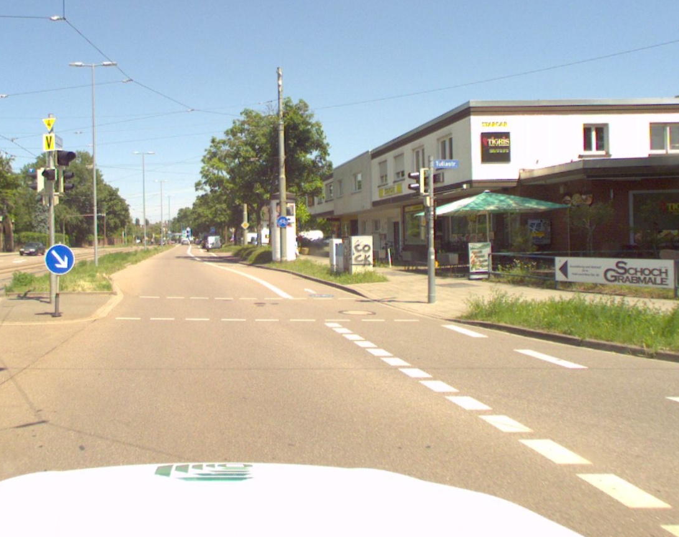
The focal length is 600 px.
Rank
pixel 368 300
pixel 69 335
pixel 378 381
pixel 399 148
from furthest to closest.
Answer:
pixel 399 148
pixel 368 300
pixel 69 335
pixel 378 381

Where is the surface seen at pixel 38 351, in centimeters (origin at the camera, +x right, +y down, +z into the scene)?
(-424, 118, 784)

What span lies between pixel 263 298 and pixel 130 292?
4.07 meters

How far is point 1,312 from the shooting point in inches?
463

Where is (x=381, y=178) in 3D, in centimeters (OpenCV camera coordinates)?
(226, -563, 3910)

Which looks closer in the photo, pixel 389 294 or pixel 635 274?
pixel 635 274

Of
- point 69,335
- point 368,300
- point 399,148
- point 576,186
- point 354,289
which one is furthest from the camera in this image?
point 399,148

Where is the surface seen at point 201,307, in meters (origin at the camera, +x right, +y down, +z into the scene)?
(-3.27, 0.92, 13.80)

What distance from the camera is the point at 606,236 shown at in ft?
82.8

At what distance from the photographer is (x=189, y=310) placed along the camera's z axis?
43.4 feet

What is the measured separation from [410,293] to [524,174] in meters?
12.3

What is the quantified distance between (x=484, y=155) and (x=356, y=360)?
20.5 meters

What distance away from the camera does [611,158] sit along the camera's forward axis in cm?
2357

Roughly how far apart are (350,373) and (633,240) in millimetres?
20703

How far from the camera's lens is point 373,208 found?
41.8 m

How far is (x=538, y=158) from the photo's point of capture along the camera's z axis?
90.4 feet

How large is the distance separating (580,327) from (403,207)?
1200 inches

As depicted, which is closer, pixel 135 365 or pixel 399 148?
pixel 135 365

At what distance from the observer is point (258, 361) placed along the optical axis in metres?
7.90

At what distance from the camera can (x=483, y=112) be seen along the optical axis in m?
27.0

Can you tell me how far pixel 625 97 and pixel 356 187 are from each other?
773 inches

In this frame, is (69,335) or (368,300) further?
(368,300)

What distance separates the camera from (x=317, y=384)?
6.75 meters
